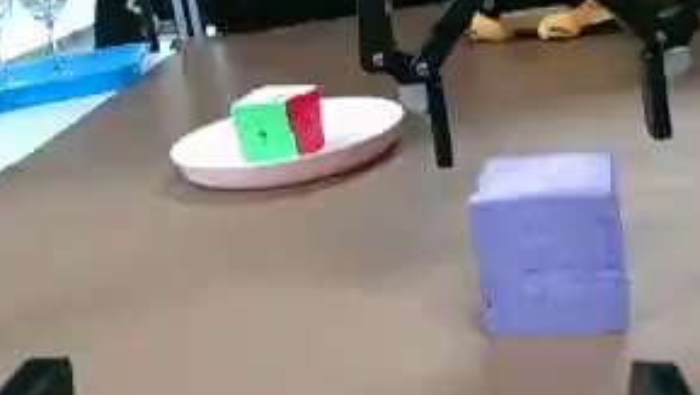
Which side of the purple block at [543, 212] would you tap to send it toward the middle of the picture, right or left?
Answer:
Right
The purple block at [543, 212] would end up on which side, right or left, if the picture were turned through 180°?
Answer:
Left
